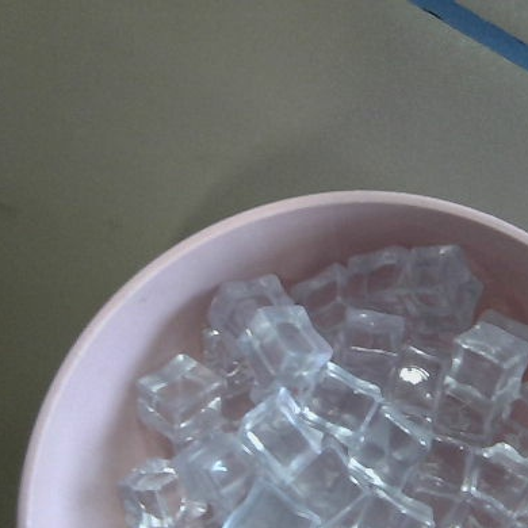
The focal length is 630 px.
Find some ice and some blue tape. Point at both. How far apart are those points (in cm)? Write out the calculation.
Ice: at (180, 396), depth ≈ 23.2 cm
Blue tape: at (498, 37), depth ≈ 28.0 cm
Difference in the image plane ≈ 20.2 cm
Depth difference = 28.0 - 23.2 = 4.8 cm
Straight-line distance = sqrt(difference in the image plane^2 + depth difference^2) = sqrt(20.2^2 + 4.8^2) = 20.8 cm
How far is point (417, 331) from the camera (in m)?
0.225
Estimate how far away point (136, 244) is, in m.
0.274
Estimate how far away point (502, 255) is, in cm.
20.0
